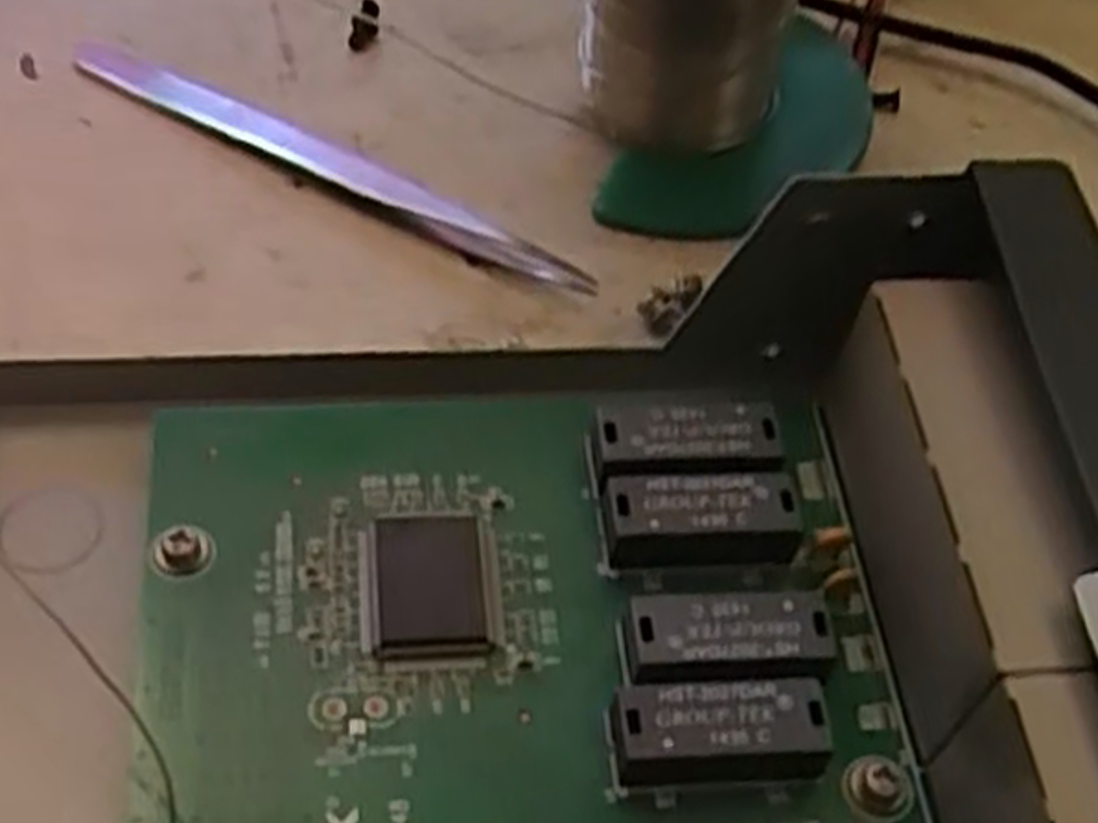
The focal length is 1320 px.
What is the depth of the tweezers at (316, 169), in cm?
22.6
